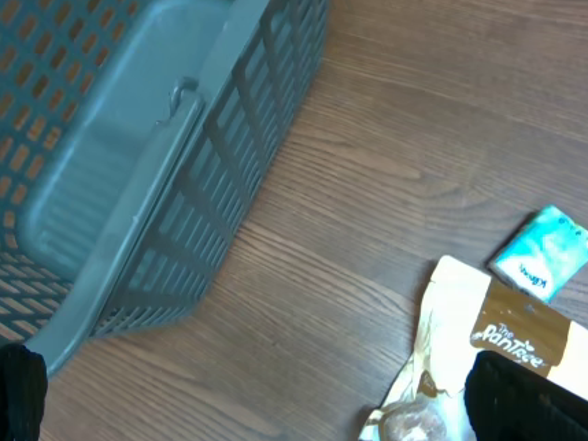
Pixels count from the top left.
claw tip to the small teal pack distance (m) = 0.382
the beige snack bag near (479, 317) forward offset from the jaw tips along the approach axis (m) = 0.214
the beige snack bag horizontal offset from tool tip (m; positive means right) = +0.185
